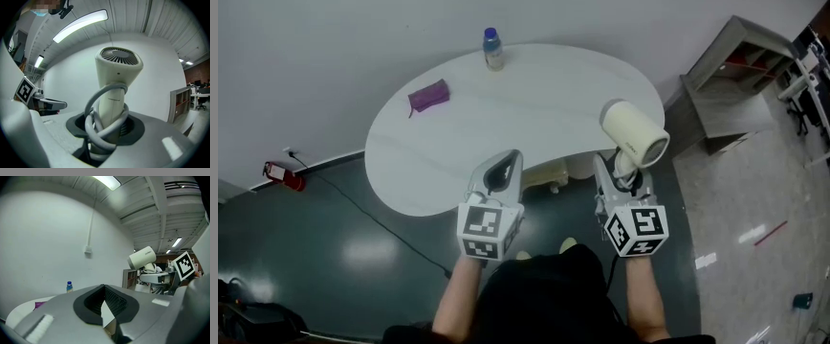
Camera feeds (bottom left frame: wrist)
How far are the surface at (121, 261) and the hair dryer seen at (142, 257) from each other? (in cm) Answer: That's roughly 128.9 cm.
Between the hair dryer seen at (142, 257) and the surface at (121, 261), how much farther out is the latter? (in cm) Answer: The surface at (121, 261) sits 124.9 cm further back.
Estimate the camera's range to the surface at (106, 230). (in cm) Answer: I'd say 107.6 cm.
